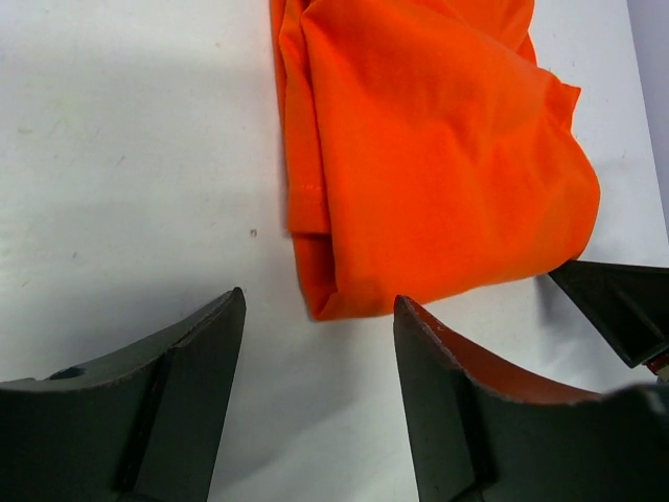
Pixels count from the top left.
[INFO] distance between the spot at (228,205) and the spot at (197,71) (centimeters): 5.2
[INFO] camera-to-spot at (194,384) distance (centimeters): 10.1
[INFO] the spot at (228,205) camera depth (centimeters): 15.7
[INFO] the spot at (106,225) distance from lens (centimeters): 13.0
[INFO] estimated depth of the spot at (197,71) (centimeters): 15.5
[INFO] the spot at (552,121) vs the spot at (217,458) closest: spot at (217,458)
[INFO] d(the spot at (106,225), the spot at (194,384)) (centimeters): 6.4
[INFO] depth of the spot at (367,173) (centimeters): 16.9
